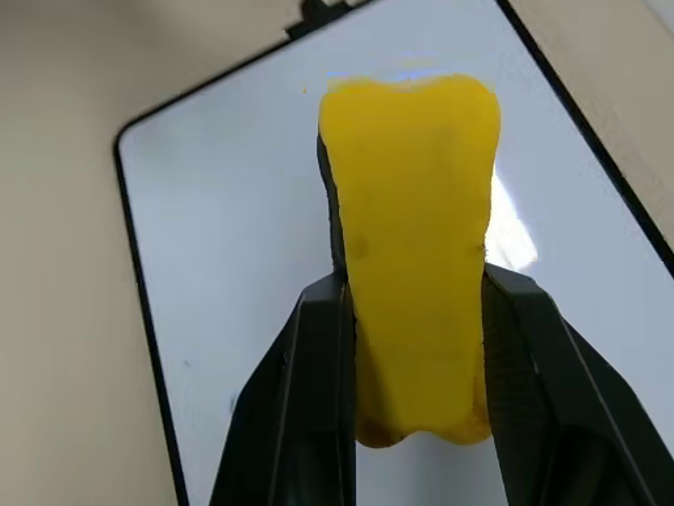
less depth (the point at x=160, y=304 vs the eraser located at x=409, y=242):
The eraser located at x=409, y=242
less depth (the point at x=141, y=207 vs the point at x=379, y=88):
The point at x=379, y=88
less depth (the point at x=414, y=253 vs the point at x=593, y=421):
The point at x=593, y=421
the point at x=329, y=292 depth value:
9 cm
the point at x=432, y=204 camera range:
9 cm
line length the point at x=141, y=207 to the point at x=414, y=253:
16 cm
